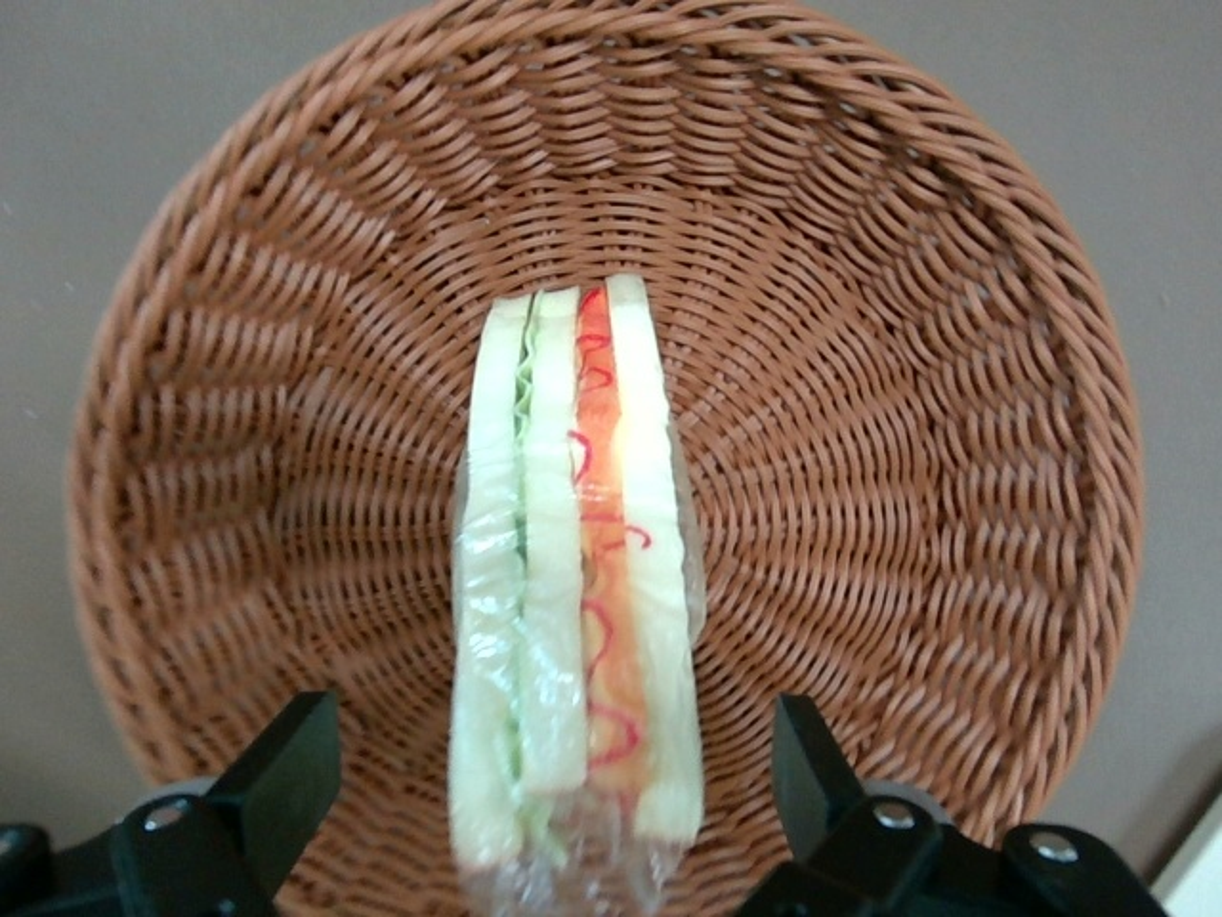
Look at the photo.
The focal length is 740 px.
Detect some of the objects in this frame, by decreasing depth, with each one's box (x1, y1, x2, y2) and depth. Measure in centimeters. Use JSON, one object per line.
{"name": "brown wicker basket", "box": [71, 0, 1142, 913], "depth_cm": 24.4}
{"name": "wrapped sandwich", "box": [449, 275, 705, 915], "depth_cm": 13.6}

